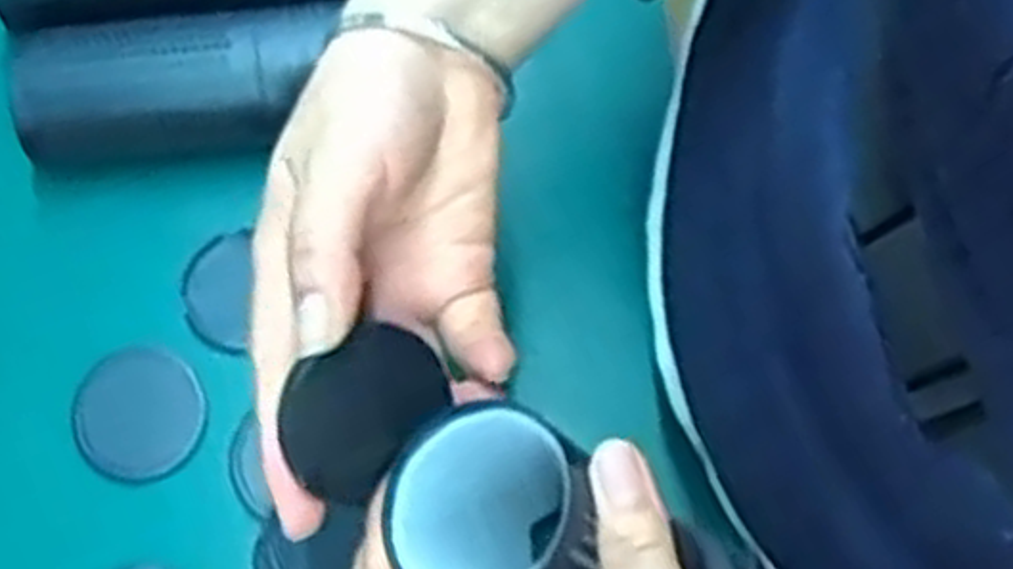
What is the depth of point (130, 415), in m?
0.529
